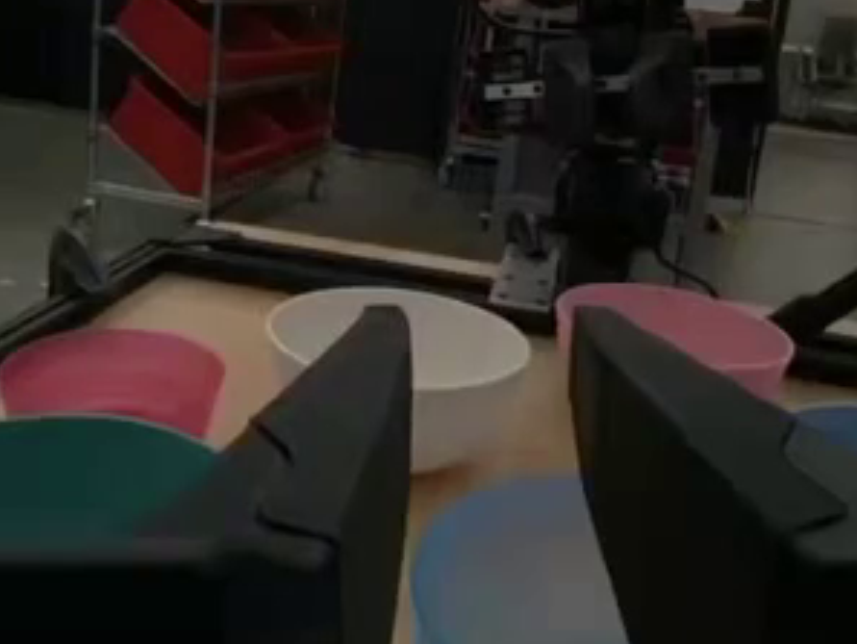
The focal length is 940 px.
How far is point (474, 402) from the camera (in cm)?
48.8
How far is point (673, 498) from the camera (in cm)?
7.7
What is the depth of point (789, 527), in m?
0.060
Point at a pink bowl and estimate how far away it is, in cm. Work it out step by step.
Position in the image: (142, 376)
Opposite edges: (5, 363), (217, 389)
Size in pixels = √((217 − 5)² + (389 − 363)²) = 214 px
True size ≈ 11.3 cm
Distance = focal length × true size ÷ size in pixels = 940 × 11.3 ÷ 214 = 49.6 cm
